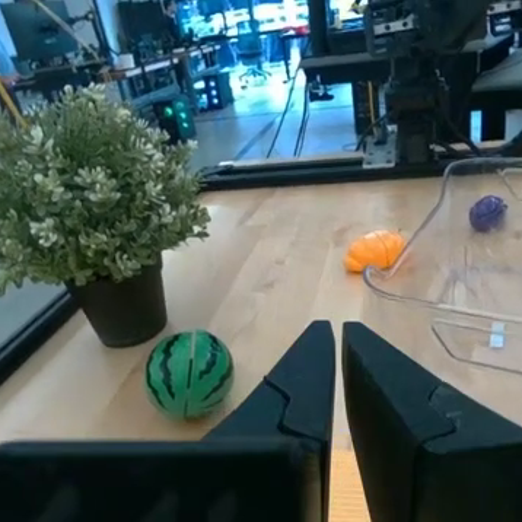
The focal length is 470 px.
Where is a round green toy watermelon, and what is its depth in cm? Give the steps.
Position in the image: (191, 371)
Edge pixels: (146, 374), (232, 374)
Size in the image = 232 - 146 = 86 px
Physical size: about 5.8 cm
Distance from the camera = focal length * physical size / size in the image = 470 * 5.8 / 86 = 31.7 cm
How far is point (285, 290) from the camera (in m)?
0.490
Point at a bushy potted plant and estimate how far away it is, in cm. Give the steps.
Position in the image: (78, 188)
Edge pixels: (41, 282), (123, 106)
Size in the image = sqrt((123 - 41)^2 + (282 - 106)^2) = 194 px
Physical size: about 14.1 cm
Distance from the camera = focal length * physical size / size in the image = 470 * 14.1 / 194 = 34.2 cm
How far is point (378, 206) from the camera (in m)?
0.661
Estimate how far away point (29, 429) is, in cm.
35.6
